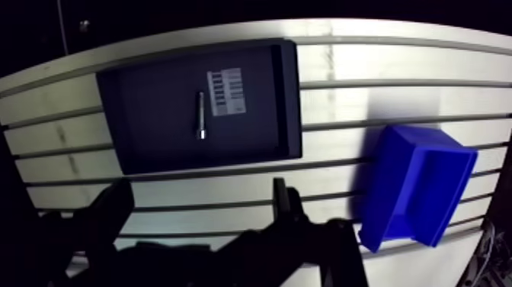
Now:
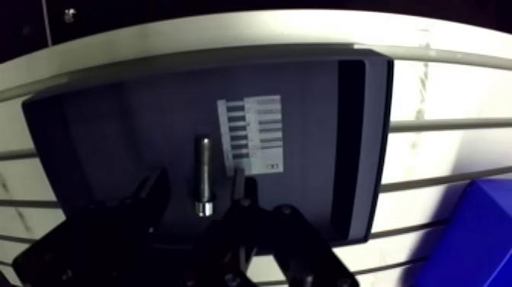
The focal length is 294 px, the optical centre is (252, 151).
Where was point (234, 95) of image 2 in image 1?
[215, 68]
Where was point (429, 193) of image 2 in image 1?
[353, 133]
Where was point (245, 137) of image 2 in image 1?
[222, 92]
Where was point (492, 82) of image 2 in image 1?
[388, 54]
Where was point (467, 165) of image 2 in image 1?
[379, 113]
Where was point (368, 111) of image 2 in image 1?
[286, 71]
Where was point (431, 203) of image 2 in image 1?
[356, 141]
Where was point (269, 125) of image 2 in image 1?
[235, 84]
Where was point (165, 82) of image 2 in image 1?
[179, 62]
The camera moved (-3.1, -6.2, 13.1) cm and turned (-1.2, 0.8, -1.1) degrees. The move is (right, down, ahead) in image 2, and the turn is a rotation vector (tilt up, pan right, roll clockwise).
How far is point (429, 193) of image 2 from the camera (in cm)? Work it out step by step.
Match in image 1: (353, 133)
Lens distortion: too large to triangulate
Depth ~ 20.8 cm
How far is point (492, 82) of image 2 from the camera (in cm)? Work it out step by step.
Match in image 1: (388, 54)
Lens distortion: too large to triangulate
Depth ~ 16.2 cm
